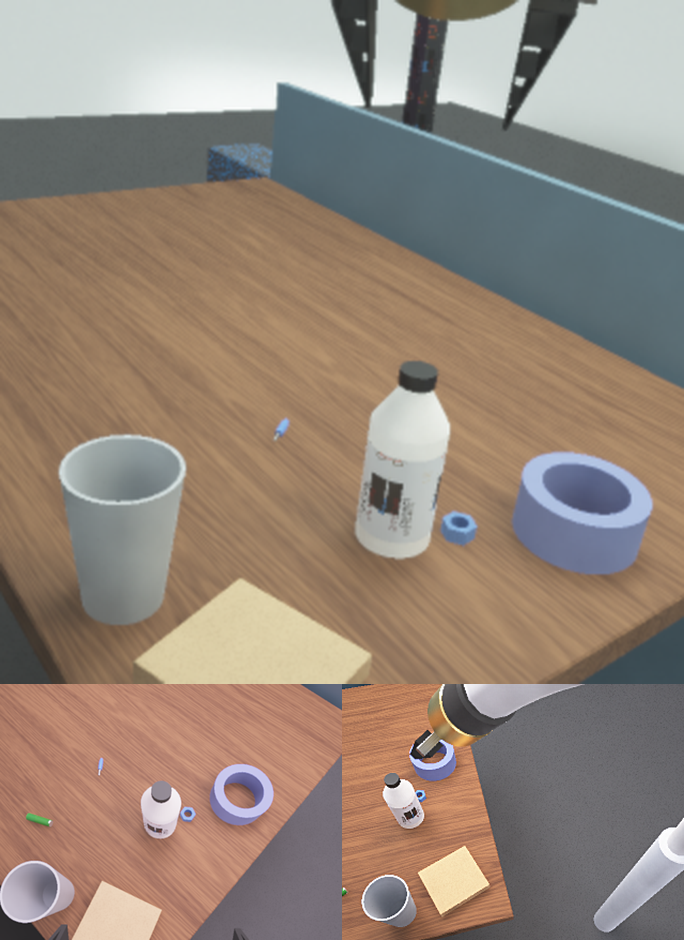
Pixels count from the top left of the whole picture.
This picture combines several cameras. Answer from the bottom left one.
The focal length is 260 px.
Of the two, the nut at x=189, y=810 and the box at x=117, y=916, the one nearest the camera is the box.
The battery at x=39, y=820 has a depth from the camera of 50 cm.
The camera is separated from the plug at x=100, y=766 by 55 cm.
Relative to the camera, the bottle at x=160, y=809 sits at a depth of 39 cm.
Between the cup at x=35, y=891 and the spot at x=154, y=756, the object deeper in the scene is the spot at x=154, y=756.
The image puts the spot at x=265, y=734 at a depth of 61 cm.
A straight line from the box at x=117, y=916 to the spot at x=222, y=754 would be 39 cm long.
The Euclidean distance from the battery at x=39, y=820 to the cup at x=35, y=891 measures 14 cm.
